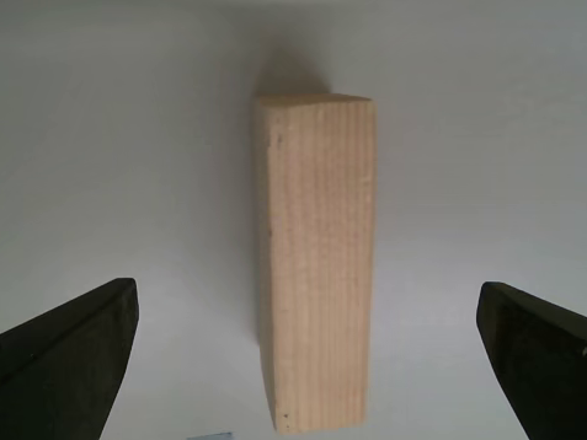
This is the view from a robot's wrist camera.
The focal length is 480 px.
distance camera to the point at (516,54)	216 millimeters
distance camera to the point at (524,403)	93 millimeters
depth to the point at (414,219)	234 millimeters
distance from the point at (241,118) to the point at (148,78)	42 millimeters
depth to the point at (241,118)	207 millimeters
depth to the point at (213,69)	198 millimeters
nearer to lens (the point at (281,348) / the point at (148,78))	The point at (281,348)
3D dist the point at (281,348) to the point at (516,54)	165 millimeters
